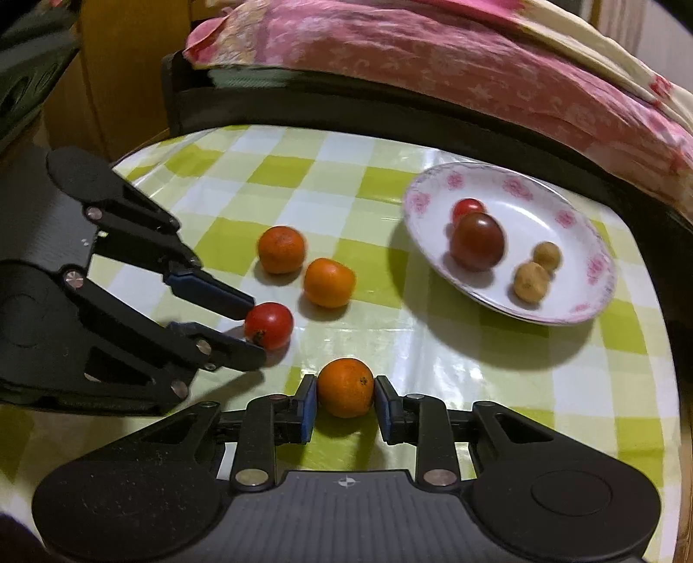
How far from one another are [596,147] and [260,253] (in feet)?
1.216

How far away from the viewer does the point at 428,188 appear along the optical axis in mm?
250

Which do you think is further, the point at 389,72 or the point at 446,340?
the point at 389,72

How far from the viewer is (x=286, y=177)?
29.4cm

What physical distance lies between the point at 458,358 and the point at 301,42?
380 mm

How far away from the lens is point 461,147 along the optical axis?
31.8cm

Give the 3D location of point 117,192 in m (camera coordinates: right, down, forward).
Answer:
(-0.111, -0.053, 0.117)

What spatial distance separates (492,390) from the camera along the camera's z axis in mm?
174

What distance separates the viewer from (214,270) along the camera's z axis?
22.2cm

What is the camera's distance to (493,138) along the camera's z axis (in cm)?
29.5

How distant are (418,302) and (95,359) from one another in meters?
0.185

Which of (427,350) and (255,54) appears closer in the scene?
(427,350)

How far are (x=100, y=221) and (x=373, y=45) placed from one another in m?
0.328

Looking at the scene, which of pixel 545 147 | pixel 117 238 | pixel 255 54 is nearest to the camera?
pixel 117 238

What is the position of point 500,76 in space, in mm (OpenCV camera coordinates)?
(161, -244, 249)

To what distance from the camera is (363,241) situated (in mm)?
245

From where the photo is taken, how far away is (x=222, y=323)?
0.196 meters

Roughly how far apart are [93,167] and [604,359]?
0.340m

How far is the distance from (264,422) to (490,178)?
0.287m

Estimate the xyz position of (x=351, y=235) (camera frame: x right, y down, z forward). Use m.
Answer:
(0.001, -0.054, 0.249)

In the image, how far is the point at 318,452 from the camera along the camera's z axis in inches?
6.00

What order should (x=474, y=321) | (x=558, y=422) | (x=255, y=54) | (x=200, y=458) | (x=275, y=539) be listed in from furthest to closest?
(x=255, y=54), (x=474, y=321), (x=558, y=422), (x=200, y=458), (x=275, y=539)

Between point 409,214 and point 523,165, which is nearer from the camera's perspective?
point 409,214
